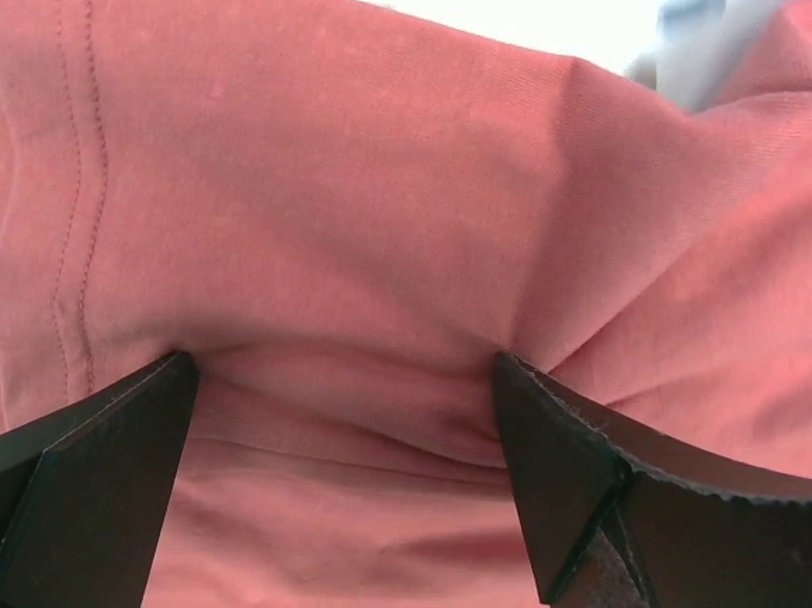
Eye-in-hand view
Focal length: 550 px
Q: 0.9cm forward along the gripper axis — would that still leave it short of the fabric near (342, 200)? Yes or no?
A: yes
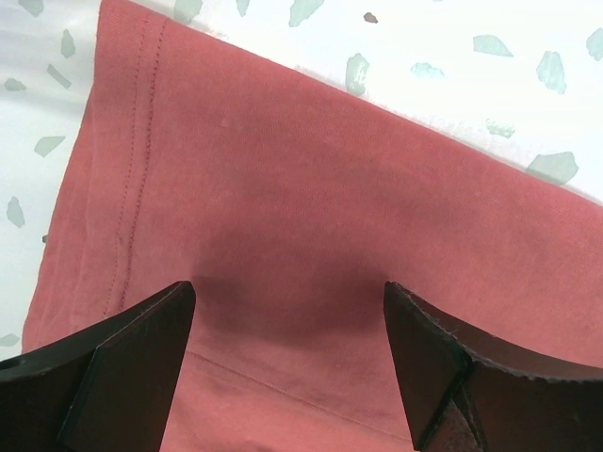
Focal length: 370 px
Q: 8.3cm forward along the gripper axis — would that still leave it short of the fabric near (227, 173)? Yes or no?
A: no
